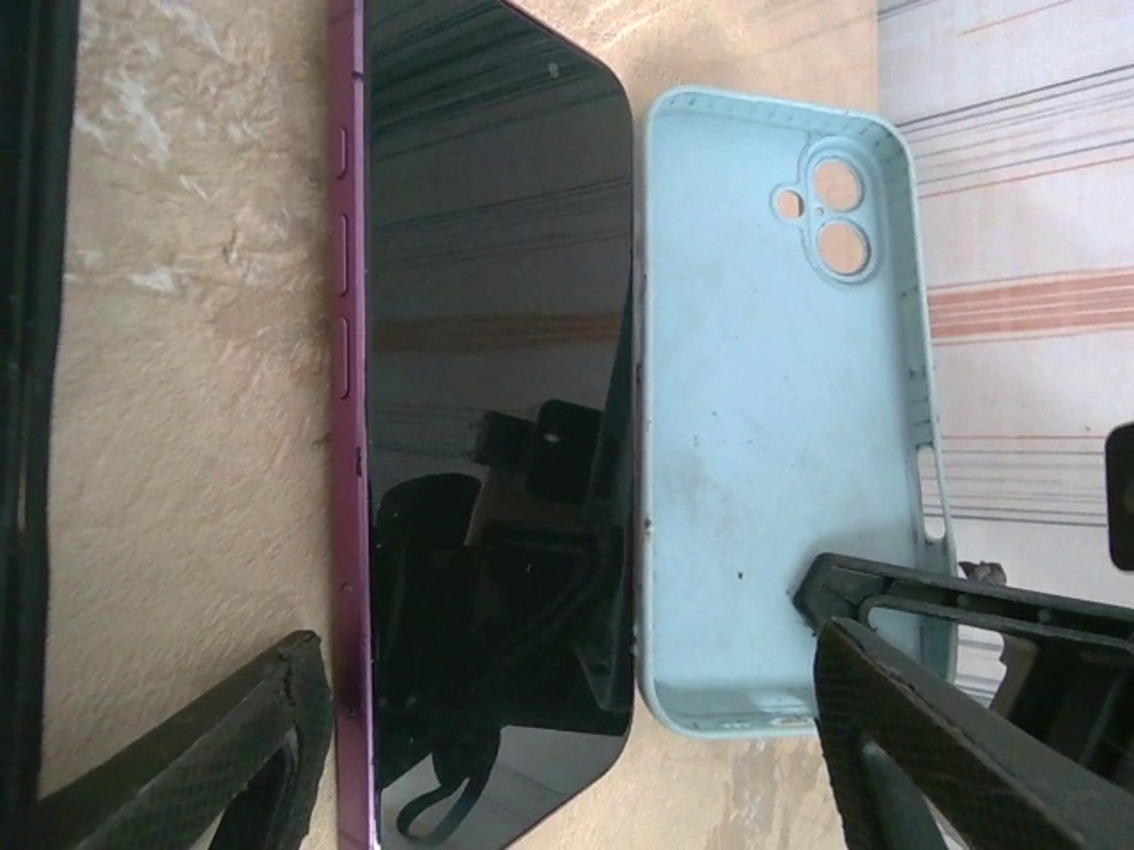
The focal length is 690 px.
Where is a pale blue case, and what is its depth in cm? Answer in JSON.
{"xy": [780, 408], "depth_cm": 17.1}
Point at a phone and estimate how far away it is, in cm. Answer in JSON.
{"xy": [497, 443], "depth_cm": 11.9}
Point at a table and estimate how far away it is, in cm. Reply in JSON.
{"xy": [195, 355], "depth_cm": 8.7}
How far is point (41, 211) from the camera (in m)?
0.069
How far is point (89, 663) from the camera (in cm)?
7.7
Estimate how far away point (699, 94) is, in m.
0.168
